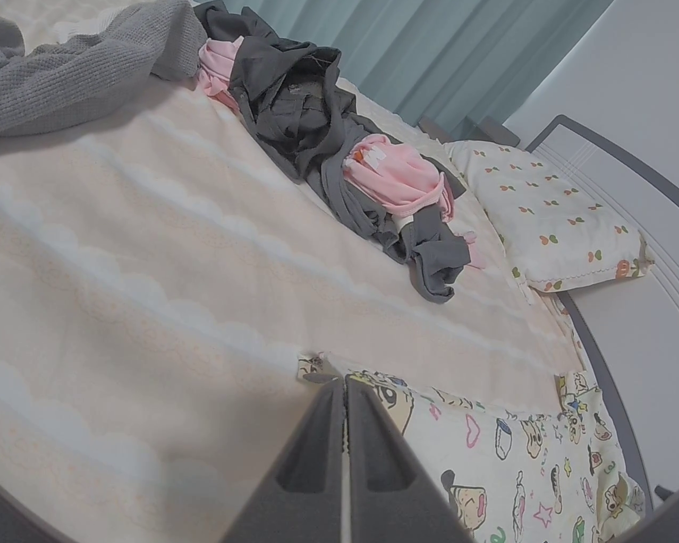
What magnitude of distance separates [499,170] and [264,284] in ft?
2.664

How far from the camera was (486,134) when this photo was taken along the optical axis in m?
1.075

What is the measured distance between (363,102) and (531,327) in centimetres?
74.4

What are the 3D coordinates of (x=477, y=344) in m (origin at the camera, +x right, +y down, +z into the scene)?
(0.145, 0.079, 0.271)

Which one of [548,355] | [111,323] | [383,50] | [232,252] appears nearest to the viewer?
[111,323]

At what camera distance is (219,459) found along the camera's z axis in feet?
0.336

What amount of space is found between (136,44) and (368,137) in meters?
0.239

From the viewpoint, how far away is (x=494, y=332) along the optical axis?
0.307 metres

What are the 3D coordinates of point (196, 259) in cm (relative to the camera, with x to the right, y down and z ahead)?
(-8.7, -0.6, 15.7)

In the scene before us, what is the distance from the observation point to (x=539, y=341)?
1.274 ft

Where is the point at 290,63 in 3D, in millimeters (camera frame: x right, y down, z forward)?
(-51, -210, 232)

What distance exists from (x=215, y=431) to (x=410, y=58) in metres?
1.389

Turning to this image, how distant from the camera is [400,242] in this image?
270 mm

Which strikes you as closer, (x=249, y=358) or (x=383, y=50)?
(x=249, y=358)

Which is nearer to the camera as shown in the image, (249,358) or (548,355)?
(249,358)

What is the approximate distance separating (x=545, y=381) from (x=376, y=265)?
0.980 ft

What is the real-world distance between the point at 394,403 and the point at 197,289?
0.390 ft

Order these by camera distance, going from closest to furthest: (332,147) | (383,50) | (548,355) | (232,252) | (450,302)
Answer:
(232,252), (332,147), (450,302), (548,355), (383,50)

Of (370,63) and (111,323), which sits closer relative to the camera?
(111,323)

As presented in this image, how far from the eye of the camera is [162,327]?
123 millimetres

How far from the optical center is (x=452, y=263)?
0.918 ft

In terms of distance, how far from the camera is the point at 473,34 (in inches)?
35.05

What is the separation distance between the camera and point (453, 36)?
90.4 cm
